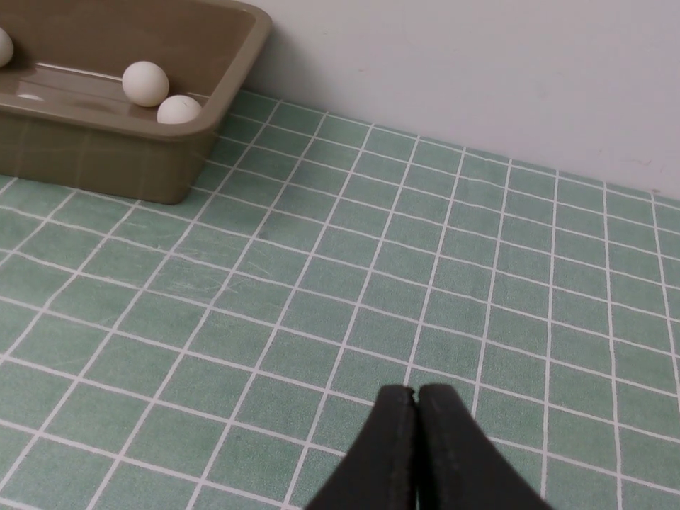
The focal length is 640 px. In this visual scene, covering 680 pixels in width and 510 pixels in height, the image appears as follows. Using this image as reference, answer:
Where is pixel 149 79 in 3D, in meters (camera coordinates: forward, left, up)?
(0.604, 0.171, 0.159)

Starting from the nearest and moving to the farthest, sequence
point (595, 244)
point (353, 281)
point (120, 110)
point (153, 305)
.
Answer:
point (153, 305), point (353, 281), point (595, 244), point (120, 110)

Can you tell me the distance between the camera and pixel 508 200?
0.60 meters

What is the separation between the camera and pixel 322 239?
52.6 centimetres

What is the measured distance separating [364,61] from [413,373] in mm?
332

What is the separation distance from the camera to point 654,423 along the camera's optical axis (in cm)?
42.6

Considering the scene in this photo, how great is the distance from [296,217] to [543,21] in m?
0.28

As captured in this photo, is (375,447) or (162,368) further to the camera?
(162,368)

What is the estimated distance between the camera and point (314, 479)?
0.37 meters

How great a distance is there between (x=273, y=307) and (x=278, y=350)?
3.9 centimetres

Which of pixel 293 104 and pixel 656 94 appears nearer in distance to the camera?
pixel 656 94

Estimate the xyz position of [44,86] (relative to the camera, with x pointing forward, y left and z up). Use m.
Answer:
(0.632, 0.274, 0.158)

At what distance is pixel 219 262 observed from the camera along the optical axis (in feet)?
1.62

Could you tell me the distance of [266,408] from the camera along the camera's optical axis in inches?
15.86

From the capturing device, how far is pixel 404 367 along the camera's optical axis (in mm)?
437

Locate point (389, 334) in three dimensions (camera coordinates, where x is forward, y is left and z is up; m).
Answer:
(0.458, -0.036, -0.057)

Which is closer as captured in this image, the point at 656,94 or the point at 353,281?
the point at 353,281

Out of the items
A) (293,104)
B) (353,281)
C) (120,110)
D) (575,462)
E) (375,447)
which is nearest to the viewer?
(375,447)

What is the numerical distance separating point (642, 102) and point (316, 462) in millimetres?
444

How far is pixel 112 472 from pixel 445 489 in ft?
1.07

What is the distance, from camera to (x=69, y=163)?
0.51 meters

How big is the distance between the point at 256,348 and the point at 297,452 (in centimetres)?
8.2

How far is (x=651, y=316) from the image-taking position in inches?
19.79
